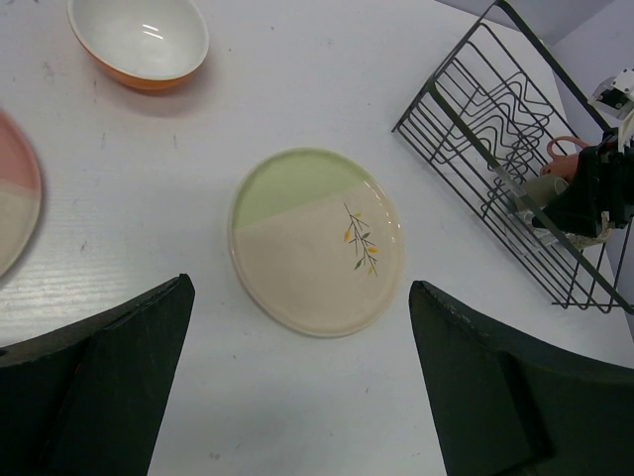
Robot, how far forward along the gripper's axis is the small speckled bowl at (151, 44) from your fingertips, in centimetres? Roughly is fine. 32
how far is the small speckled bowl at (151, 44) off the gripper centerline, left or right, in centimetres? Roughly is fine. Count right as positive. -16
